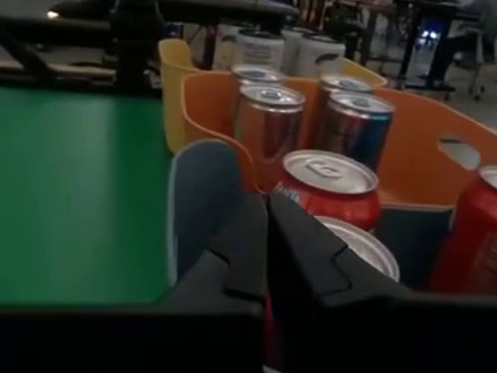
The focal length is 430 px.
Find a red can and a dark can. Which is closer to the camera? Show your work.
Red can: at (330, 182), depth ≈ 23.3 cm
Dark can: at (356, 117), depth ≈ 34.0 cm
Comparison: 23.3 < 34.0
Closer: red can
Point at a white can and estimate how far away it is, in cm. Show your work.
Location: (318, 62)
Opposite edges: (300, 53), (342, 60)
Size in the image = √((342 − 300)² + (60 − 53)²) = 43 px
Physical size ≈ 5.2 cm
Depth = focal length × physical size / size in the image = 430 × 5.2 / 43 = 52.0 cm
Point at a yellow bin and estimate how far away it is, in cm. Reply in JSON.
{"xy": [174, 49], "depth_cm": 61.0}
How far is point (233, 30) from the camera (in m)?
0.520
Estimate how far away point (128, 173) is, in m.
0.456
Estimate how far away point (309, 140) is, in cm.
40.0
